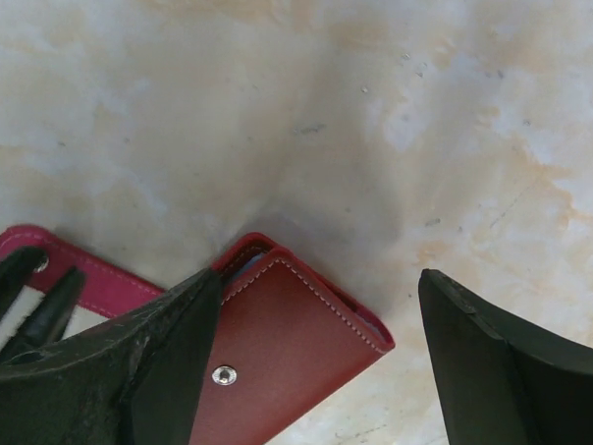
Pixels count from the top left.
1. If the fingertips moved straight toward the little shiny stud at 225,374 and could travel 4 centimeters, would they reach it? Answer in JSON.
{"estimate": false}
2. Should the robot move its gripper left or right to get away from the card holder at 295,338? Answer in JSON.
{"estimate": "right"}
